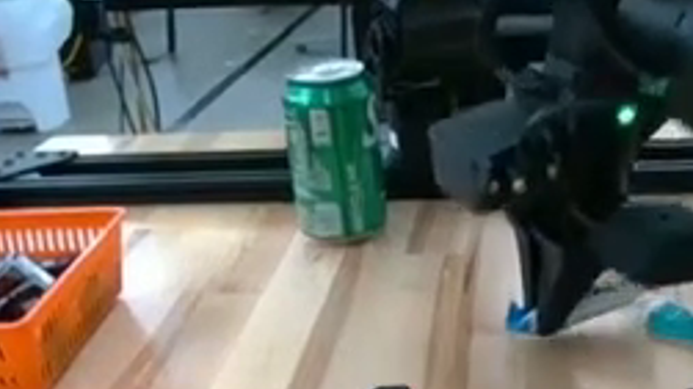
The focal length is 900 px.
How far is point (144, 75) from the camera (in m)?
1.267
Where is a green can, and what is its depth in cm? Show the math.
Location: (329, 100)
Endpoints: (322, 60), (346, 241)
Size in pixels = sqrt((346 - 322)^2 + (241 - 60)^2) = 183 px
Actual size: about 12.7 cm
Distance = focal length * actual size / size in pixels = 900 * 12.7 / 183 = 62.5 cm
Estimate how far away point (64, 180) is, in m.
0.764
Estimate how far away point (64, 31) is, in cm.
351.6
